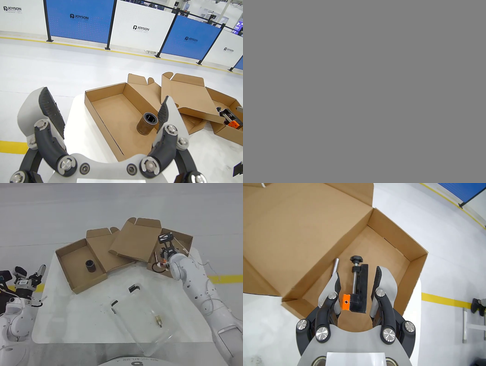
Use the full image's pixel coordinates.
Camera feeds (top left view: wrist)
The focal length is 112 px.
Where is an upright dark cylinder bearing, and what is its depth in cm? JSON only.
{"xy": [147, 124], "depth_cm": 36.5}
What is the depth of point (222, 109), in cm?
62.0
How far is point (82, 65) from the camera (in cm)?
198.1
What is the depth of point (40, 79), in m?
1.51
